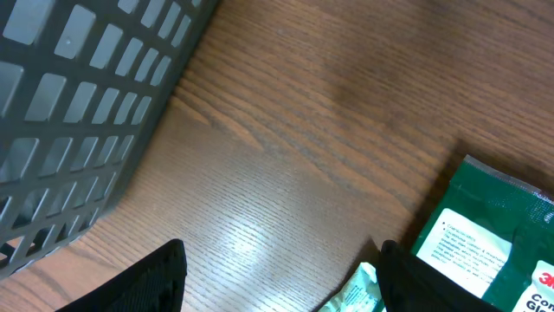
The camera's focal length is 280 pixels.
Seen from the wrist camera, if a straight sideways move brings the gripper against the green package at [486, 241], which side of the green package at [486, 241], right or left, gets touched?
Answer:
Left.
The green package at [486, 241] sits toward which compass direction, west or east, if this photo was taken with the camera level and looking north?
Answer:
East.
